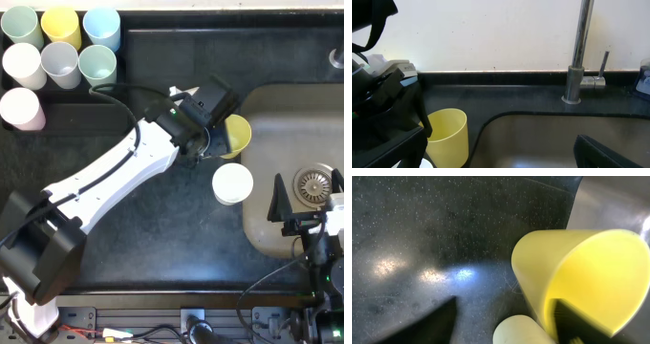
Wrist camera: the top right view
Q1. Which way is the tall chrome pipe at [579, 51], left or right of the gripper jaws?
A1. right

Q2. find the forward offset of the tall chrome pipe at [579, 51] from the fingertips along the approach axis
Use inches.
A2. 10.7

